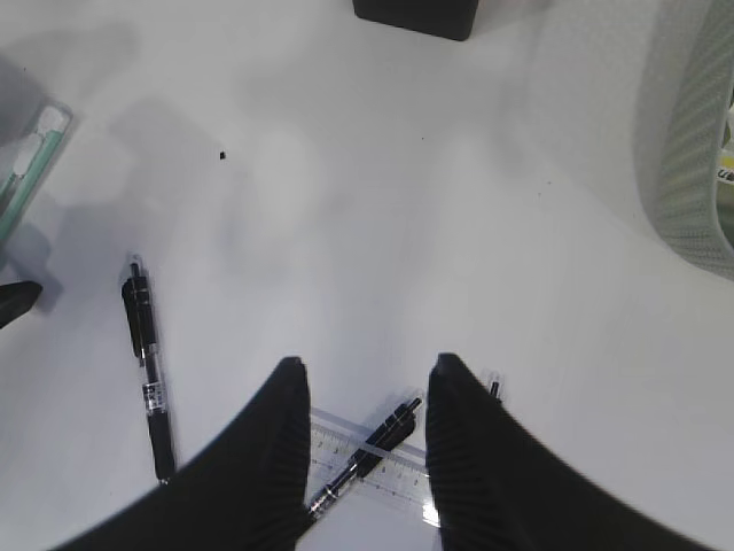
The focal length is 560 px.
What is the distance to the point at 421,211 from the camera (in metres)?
0.35

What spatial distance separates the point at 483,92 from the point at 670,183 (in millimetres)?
118

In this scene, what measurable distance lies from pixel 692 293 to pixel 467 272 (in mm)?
130

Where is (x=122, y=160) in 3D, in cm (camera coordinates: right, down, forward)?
(-16.0, -6.0, 36.6)

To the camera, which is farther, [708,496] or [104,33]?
[104,33]

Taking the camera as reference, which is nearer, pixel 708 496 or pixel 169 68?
pixel 708 496

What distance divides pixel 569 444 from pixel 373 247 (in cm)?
16.5

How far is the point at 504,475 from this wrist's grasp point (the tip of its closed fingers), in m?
0.05

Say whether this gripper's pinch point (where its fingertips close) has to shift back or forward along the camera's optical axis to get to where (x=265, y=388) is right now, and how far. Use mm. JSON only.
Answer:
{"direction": "back", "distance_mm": 20}

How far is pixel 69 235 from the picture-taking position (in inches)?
14.42

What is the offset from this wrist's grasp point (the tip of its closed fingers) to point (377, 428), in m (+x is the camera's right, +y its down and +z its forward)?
(0.006, 0.081, 0.222)

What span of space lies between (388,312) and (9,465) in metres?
0.26

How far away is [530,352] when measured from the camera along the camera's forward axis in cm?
33.8

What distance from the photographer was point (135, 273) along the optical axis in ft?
1.16

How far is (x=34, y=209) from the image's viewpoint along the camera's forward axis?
0.37 m

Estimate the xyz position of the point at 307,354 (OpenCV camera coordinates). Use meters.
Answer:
(-0.038, 0.063, 0.349)

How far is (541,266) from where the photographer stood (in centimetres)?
34.0

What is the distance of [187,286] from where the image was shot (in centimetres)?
35.8

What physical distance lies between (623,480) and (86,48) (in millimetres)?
428

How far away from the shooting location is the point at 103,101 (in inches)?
14.51

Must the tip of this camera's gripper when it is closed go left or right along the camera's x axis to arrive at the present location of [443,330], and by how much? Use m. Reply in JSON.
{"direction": "right", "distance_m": 0.046}

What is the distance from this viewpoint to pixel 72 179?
1.207 ft

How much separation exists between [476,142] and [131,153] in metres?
0.22

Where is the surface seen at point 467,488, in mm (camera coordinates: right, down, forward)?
(14, 34, 83)

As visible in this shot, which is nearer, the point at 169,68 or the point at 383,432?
the point at 383,432
